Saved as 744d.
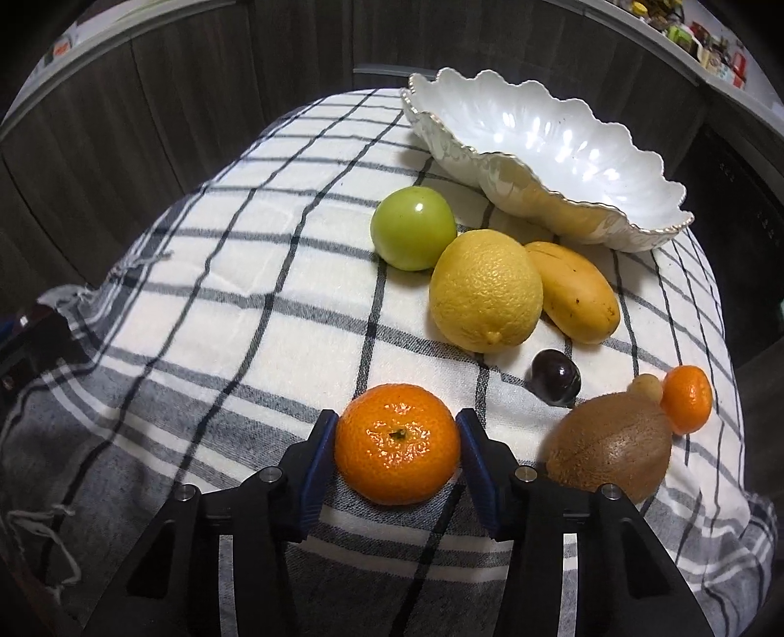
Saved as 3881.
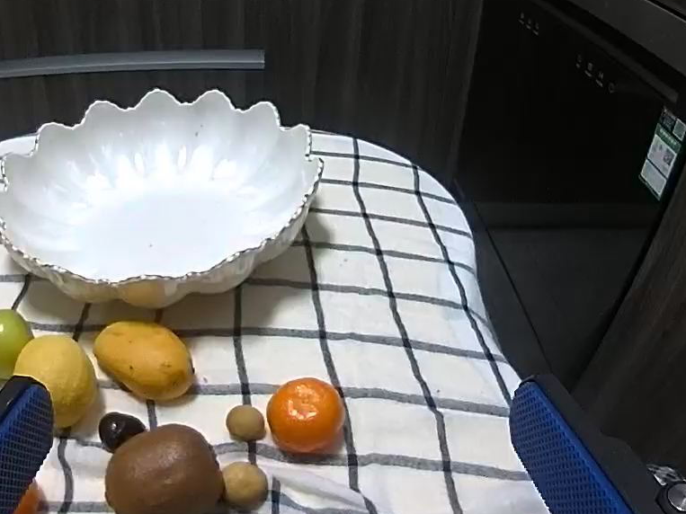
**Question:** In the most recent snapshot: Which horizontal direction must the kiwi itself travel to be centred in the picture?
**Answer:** right

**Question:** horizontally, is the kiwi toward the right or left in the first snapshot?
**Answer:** right

